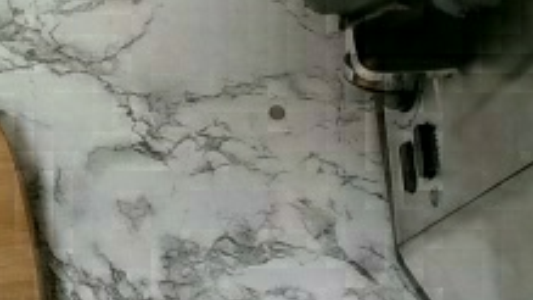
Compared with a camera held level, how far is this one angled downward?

Around 70°.

